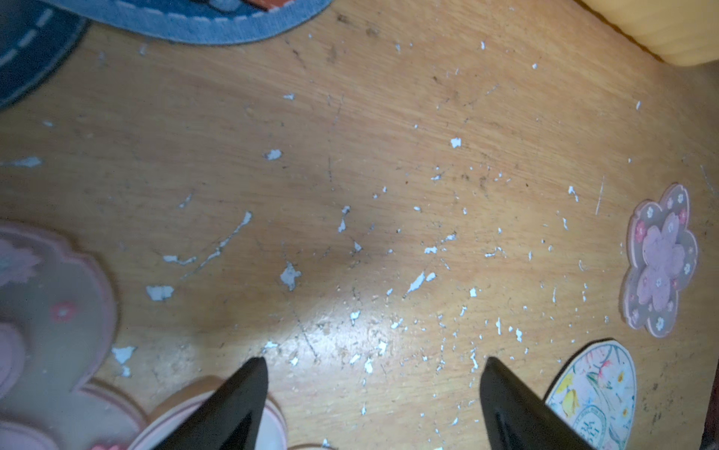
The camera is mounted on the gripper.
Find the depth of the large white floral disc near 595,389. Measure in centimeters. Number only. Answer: 23.8
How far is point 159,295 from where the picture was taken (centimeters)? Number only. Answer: 10.1
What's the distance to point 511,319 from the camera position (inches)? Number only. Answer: 7.3
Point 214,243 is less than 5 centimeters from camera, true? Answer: No.
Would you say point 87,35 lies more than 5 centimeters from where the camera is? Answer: Yes.
